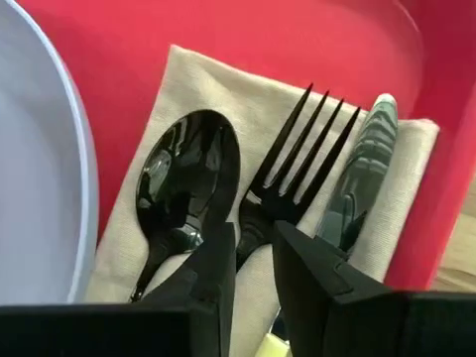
- Does the TCP fall short of the fork after 40 mm along its heading?
- no
- Sideways distance, fingertips to the tan napkin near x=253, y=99?
- The arm's lateral step to align the jaws with the tan napkin is 3 mm right.
- Along the gripper's pointing direction, how far is the fingertip plane from the tan napkin?
- The tan napkin lies ahead of the gripper tips, along the gripper axis, by 50 mm.
- How should the jaws travel relative to themselves to get to the spoon near x=189, y=177?
- The TCP reaches the spoon near x=189, y=177 after a tool-frame translation of 23 mm left, 11 mm up and 27 mm forward.
- Could you tell me how far to the left or right the fork is from the fingers?
- Compared with the fingertips, the fork sits off to the side by 9 mm right.
